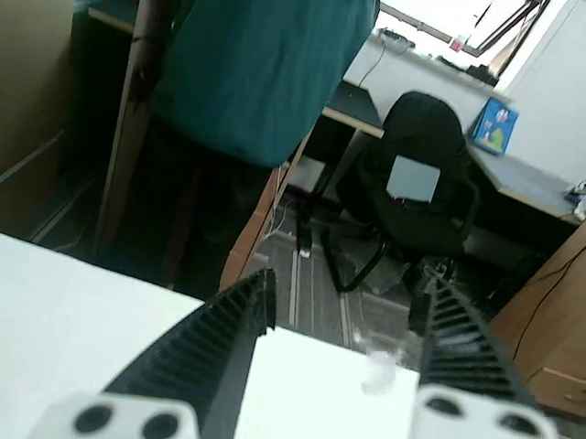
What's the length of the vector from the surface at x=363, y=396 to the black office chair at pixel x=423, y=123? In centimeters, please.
around 196.5 cm
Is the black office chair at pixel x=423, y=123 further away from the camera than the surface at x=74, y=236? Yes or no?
yes
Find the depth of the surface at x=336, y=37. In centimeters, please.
around 96.7 cm
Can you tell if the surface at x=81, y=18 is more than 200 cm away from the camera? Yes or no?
no
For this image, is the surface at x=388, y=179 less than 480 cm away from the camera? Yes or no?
yes
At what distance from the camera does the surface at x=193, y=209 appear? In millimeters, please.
around 1331 mm
